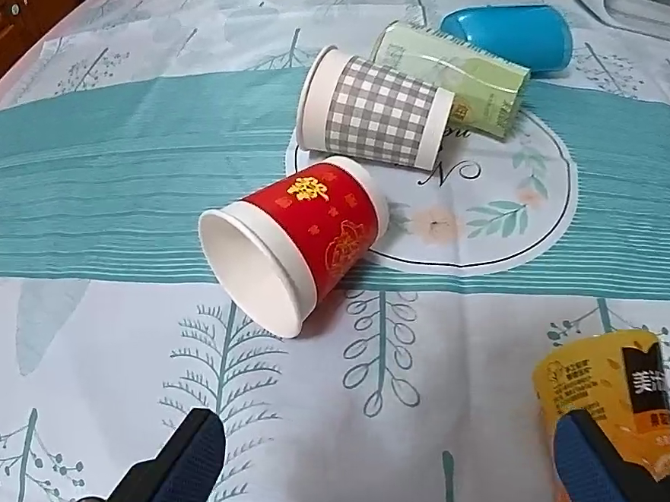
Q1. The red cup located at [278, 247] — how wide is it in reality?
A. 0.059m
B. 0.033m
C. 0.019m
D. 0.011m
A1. A. 0.059m

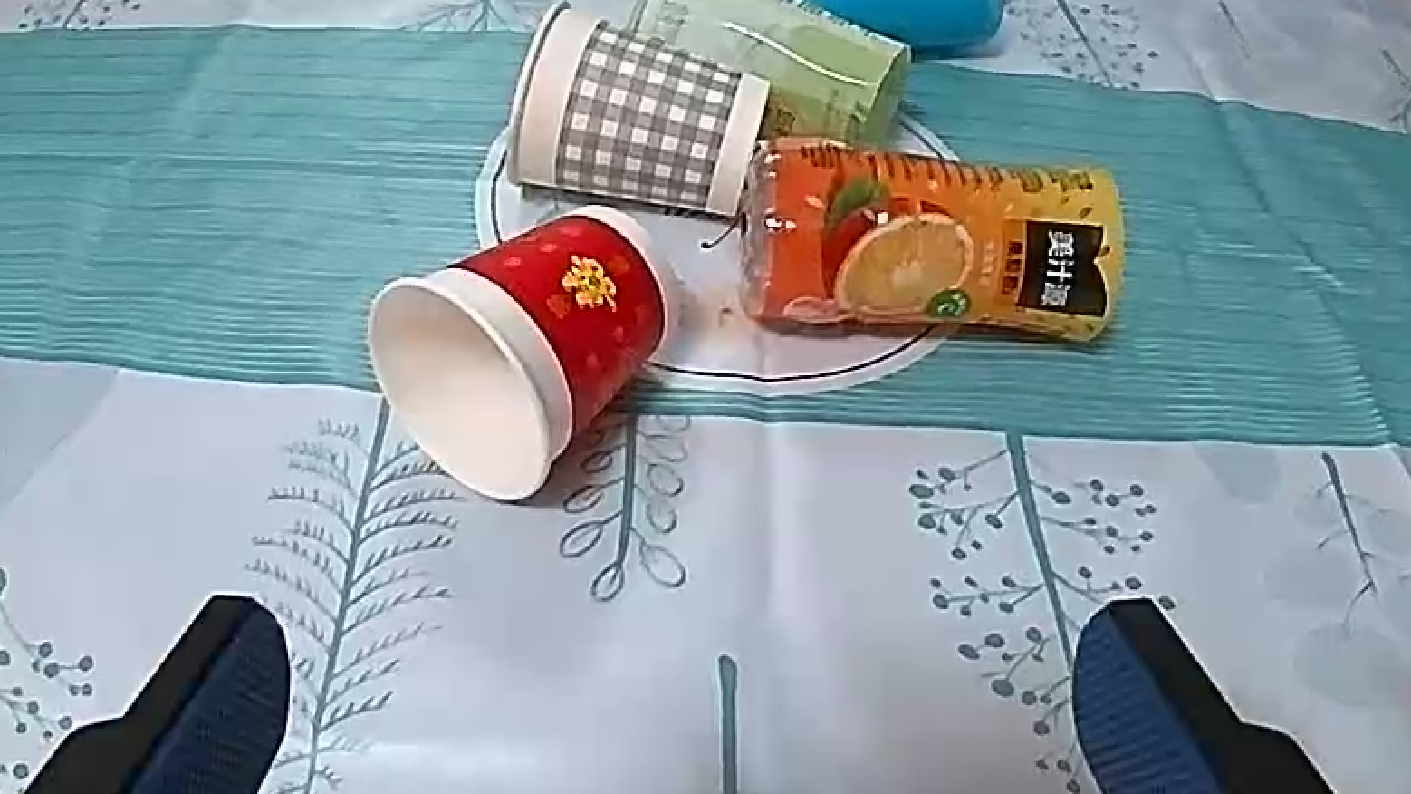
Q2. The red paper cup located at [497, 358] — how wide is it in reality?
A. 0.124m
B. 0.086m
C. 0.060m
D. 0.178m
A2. C. 0.060m

